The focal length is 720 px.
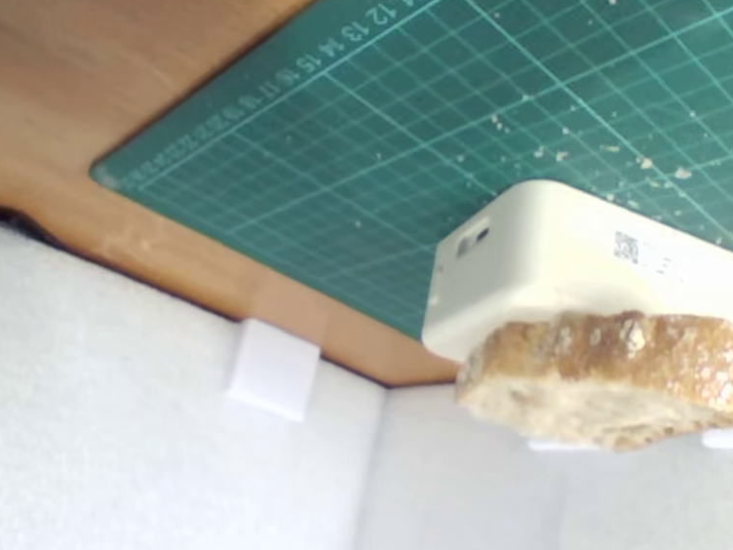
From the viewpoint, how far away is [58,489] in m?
0.499

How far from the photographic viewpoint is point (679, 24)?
0.744 feet

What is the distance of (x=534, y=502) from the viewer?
51.8 cm

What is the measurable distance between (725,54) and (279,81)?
0.551 ft

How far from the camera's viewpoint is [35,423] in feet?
1.625

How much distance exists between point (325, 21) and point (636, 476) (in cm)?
35.4

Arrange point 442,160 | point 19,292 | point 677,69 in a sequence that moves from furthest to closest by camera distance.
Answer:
point 19,292 → point 442,160 → point 677,69

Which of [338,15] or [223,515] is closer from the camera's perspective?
[338,15]

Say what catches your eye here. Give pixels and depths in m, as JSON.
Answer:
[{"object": "bread", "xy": [609, 377], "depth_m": 0.273}]

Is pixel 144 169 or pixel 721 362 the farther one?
pixel 144 169

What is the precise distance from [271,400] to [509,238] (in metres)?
0.337

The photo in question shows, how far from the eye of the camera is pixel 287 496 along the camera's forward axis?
0.605 meters

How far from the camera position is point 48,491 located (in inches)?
19.48

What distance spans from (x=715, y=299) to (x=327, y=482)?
0.397 m

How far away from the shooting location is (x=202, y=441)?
0.564 meters

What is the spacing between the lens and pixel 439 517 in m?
0.581

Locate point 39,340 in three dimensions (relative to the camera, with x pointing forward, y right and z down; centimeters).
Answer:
(50.3, -22.3, 4.5)

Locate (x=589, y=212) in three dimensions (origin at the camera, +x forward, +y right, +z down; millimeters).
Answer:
(319, 99, -28)
